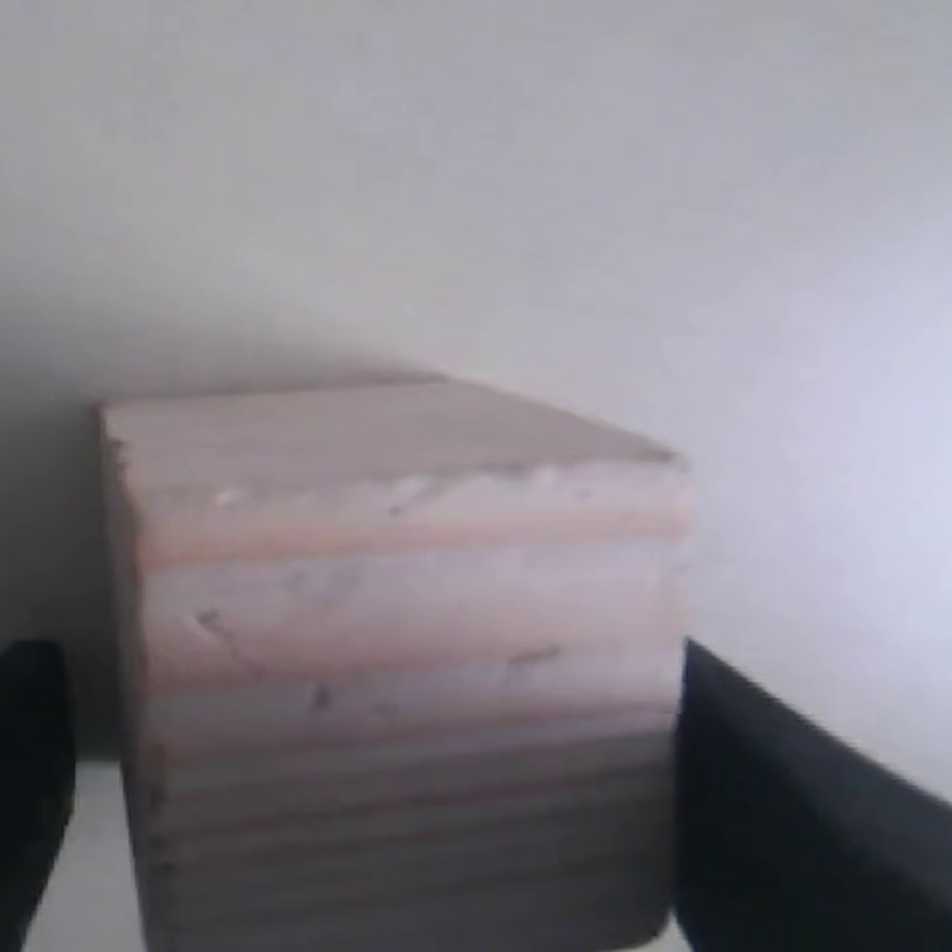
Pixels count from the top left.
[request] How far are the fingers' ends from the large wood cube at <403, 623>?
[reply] roughly 4.4 centimetres
